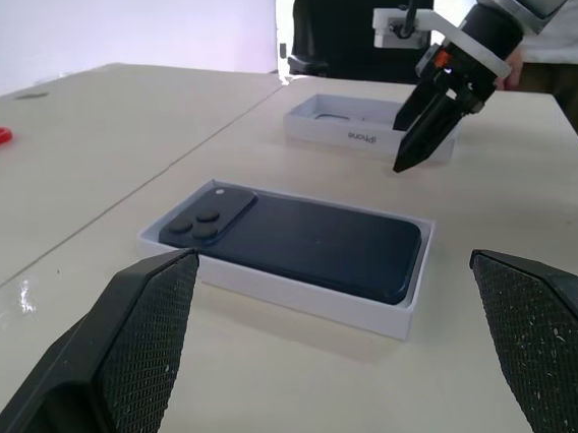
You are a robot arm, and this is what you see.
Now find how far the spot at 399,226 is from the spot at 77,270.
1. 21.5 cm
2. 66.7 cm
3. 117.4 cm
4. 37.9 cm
1.
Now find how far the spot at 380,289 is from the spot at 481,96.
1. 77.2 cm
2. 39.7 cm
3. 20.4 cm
3.
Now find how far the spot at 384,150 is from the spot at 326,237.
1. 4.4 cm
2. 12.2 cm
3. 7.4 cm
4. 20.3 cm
4.
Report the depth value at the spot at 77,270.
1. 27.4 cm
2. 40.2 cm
1.
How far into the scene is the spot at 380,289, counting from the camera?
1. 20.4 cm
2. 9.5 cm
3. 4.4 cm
1.
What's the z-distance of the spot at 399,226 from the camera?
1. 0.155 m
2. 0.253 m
2.
